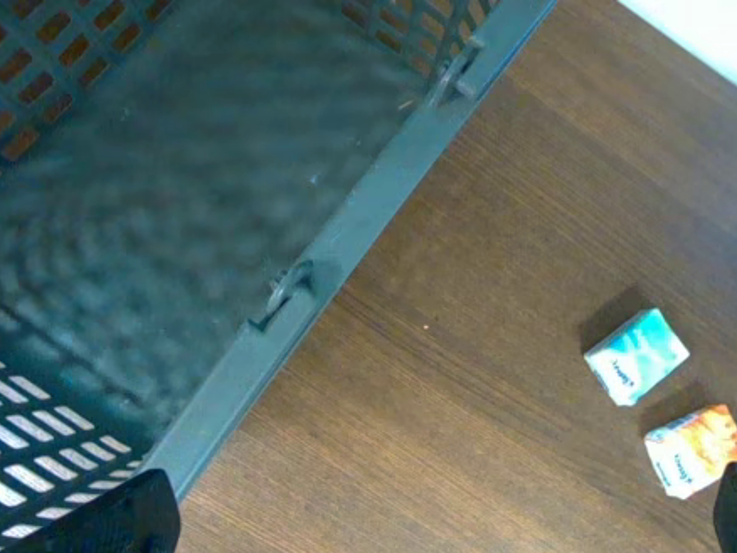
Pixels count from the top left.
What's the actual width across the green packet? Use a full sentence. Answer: The width across the green packet works out to 75 mm.
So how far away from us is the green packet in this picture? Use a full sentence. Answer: Relative to the camera, the green packet sits at a depth of 461 mm.
